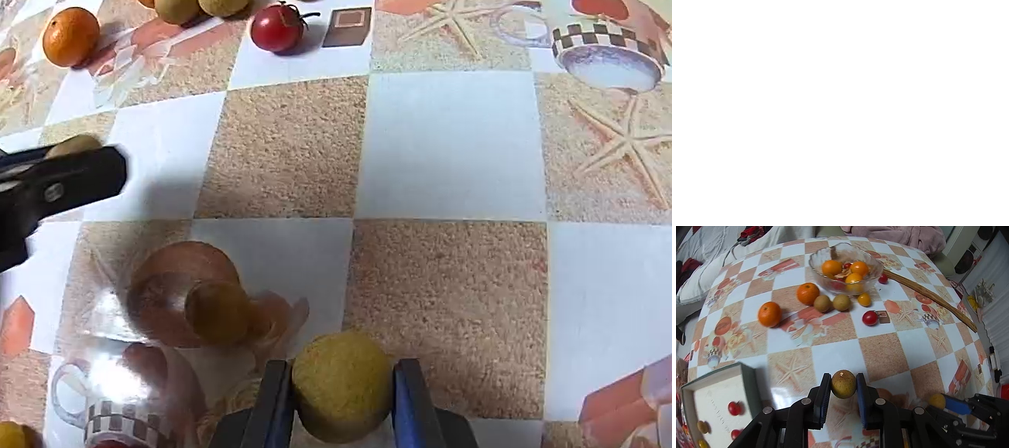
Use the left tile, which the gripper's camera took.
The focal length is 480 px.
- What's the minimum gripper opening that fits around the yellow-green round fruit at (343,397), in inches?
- 0.9 in
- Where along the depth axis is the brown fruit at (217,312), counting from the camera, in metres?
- 0.149 m
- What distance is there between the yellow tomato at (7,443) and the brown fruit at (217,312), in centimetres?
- 12.6 cm
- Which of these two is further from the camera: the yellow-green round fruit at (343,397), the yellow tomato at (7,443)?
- the yellow tomato
